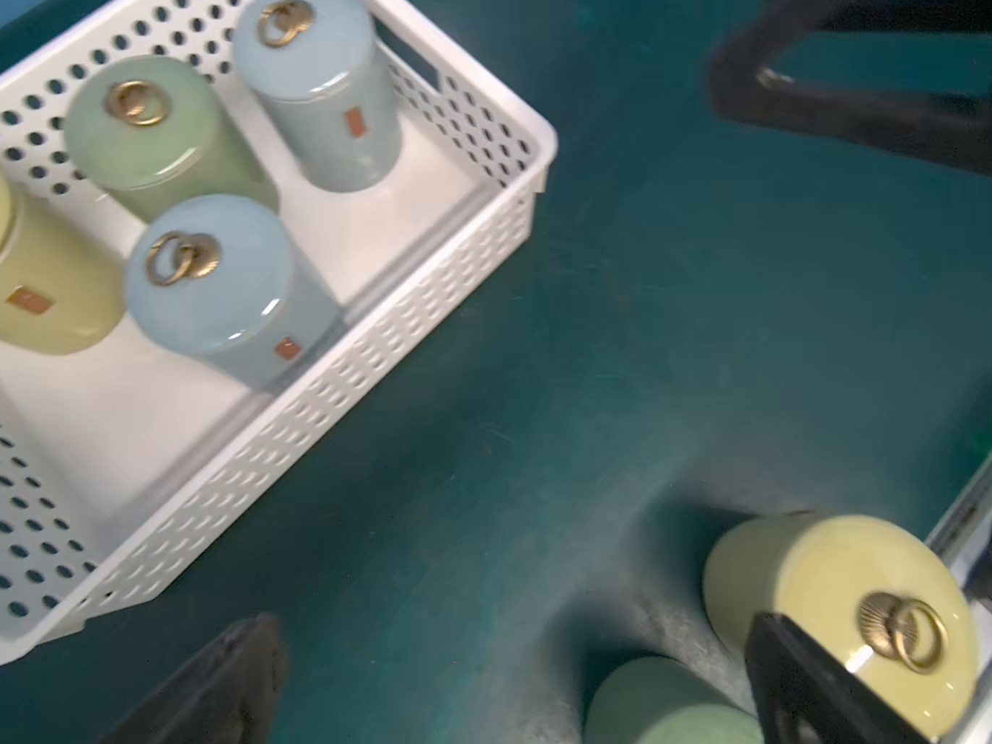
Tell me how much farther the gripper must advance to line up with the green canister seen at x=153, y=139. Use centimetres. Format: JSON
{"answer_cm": 19.9}
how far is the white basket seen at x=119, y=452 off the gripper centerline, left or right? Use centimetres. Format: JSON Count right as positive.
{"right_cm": -23.6}
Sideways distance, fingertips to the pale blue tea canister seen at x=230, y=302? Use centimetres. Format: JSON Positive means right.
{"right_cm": -12.9}
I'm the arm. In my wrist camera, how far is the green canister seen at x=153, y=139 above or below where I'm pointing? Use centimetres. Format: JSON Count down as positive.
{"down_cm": -6.6}
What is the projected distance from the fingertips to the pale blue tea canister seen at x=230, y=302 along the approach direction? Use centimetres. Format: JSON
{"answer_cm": 14.2}
